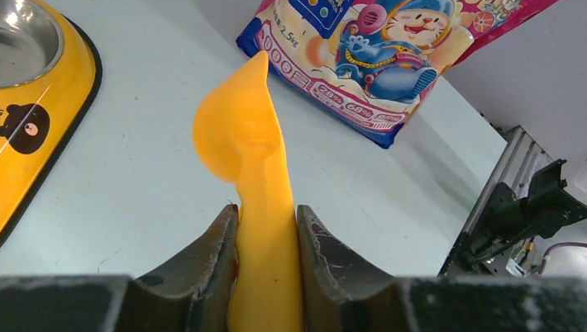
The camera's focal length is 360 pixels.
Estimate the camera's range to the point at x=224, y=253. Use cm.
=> 9.2 cm
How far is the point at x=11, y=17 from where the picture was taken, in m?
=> 0.389 m
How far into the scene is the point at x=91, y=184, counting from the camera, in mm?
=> 371 mm
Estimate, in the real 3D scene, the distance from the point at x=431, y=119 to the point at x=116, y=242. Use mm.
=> 590 mm
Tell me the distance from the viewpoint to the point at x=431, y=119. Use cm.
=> 70.0 cm
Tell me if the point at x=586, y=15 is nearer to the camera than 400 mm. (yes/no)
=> no
